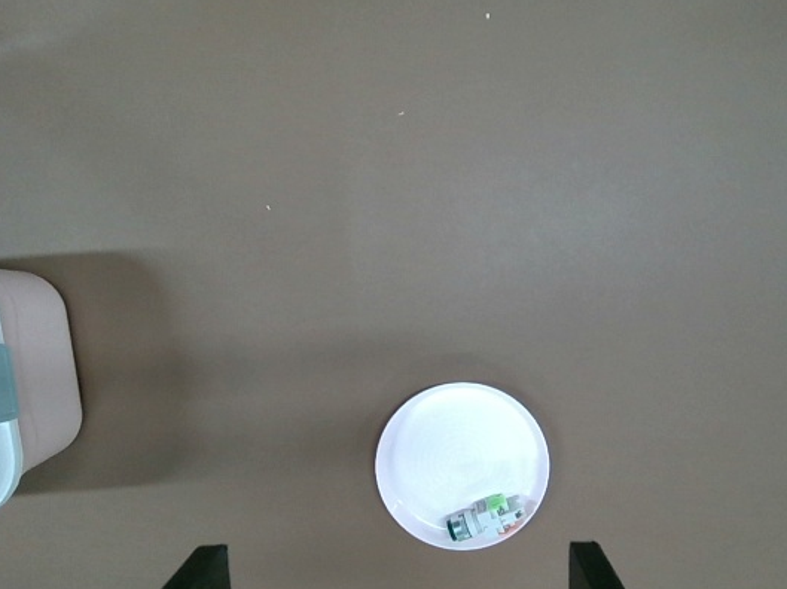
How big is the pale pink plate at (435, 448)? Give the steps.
Real size: about 18.6 cm
Edges: (375, 467), (549, 467)
Size in pixels = 549 - 375 = 174 px
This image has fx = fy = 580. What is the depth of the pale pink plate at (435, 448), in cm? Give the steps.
Depth = focal length * real size / size in pixels = 580 * 18.6 / 174 = 62.0 cm
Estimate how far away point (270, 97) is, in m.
0.582
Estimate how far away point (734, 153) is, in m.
0.582
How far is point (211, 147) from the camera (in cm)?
58.9
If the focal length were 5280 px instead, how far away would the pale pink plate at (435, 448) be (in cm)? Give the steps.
Depth = focal length * real size / size in pixels = 5280 * 18.6 / 174 = 564.4 cm
